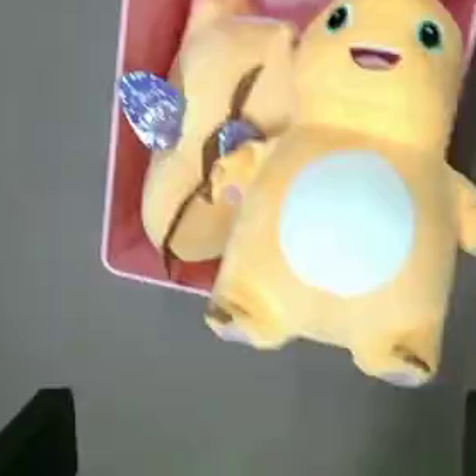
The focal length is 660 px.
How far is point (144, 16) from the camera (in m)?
0.481
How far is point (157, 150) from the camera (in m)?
0.476
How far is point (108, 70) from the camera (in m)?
0.582
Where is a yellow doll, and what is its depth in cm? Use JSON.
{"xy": [354, 219], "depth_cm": 36.8}
